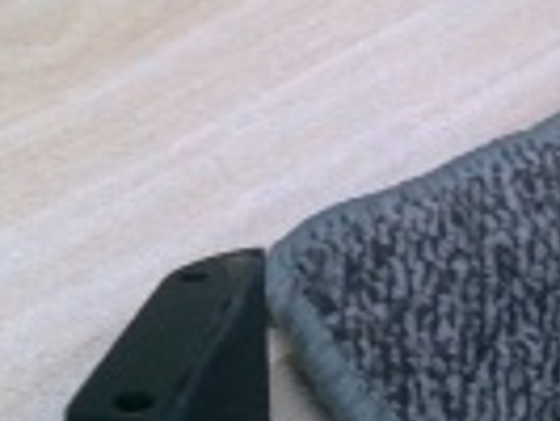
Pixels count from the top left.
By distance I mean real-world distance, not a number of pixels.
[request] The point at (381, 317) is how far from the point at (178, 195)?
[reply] approx. 33 millimeters
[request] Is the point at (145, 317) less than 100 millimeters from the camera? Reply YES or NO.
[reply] YES
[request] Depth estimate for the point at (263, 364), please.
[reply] approx. 95 millimeters
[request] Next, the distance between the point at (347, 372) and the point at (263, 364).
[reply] approx. 18 millimeters
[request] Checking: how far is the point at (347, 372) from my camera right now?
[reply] approx. 110 millimeters
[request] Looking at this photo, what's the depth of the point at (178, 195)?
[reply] approx. 127 millimeters
